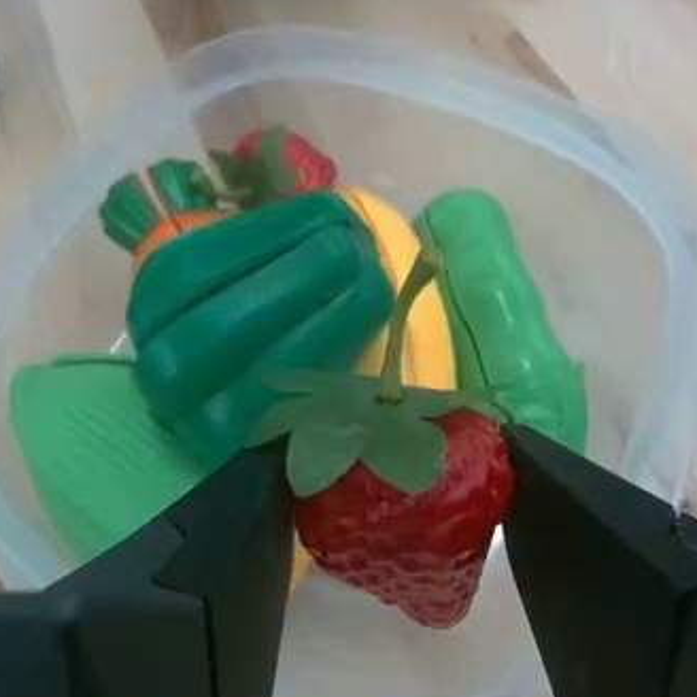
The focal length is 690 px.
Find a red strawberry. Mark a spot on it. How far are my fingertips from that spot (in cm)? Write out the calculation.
Where the fingertips would meet: pixel (400, 452), depth ≈ 10.9 cm
Red strawberry: pixel (275, 168), depth ≈ 20.8 cm
Forward = object depth - fingertip depth = 20.8 - 10.9 = 9.9 cm
Right of the fingertips ≈ -2.8 cm
Down from the fingertips ≈ -6.8 cm
Total distance = √(forward² + right² + down²) = √(9.9² + (-2.8)² + (-6.8)²) = 12.3 cm
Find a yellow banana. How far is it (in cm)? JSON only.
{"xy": [430, 364], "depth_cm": 16.2}
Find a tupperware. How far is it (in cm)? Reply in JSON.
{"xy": [634, 294], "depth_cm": 20.7}
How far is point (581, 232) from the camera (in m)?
0.218
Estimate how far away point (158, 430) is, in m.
0.154
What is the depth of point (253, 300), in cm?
13.6
